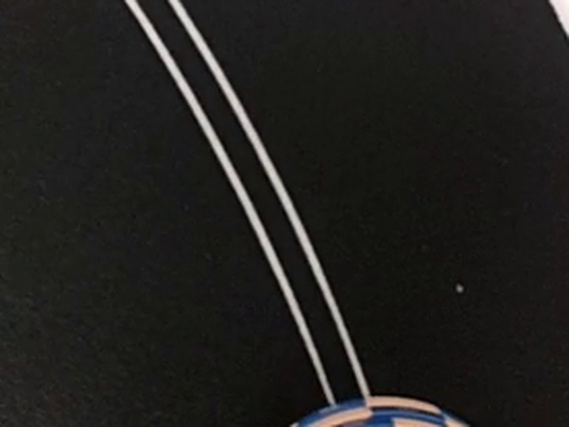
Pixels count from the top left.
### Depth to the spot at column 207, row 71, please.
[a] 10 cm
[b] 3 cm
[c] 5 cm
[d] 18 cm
[a]

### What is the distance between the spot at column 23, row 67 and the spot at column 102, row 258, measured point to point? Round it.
3 cm

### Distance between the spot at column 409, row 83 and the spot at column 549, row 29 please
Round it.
2 cm

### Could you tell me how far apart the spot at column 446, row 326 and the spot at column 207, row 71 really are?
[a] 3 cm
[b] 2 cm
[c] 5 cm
[c]

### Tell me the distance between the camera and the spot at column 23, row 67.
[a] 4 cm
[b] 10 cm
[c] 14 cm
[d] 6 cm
[b]

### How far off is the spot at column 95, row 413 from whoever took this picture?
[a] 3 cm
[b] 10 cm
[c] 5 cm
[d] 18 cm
[b]

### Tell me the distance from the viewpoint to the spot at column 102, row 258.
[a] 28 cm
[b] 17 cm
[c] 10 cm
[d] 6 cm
[c]

